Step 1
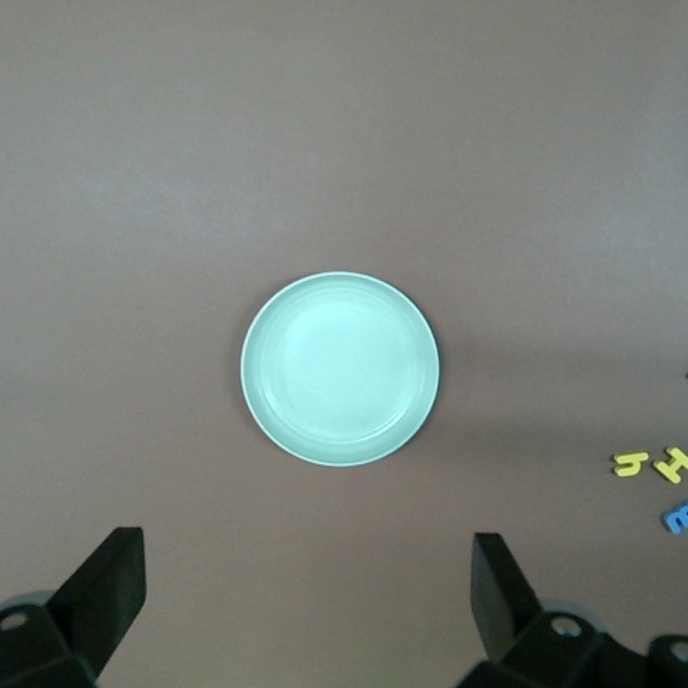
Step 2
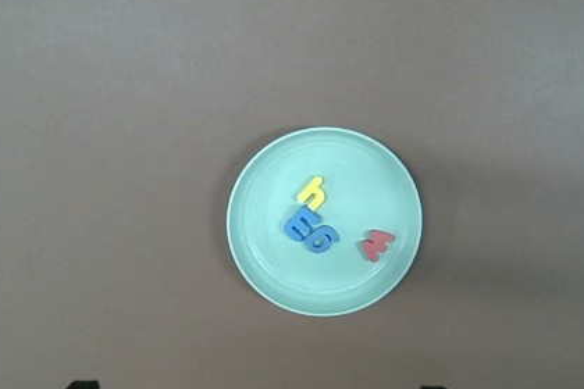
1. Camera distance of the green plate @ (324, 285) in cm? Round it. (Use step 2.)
59
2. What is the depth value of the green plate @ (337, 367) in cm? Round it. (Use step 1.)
58
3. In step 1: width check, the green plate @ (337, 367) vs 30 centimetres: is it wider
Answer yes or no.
no
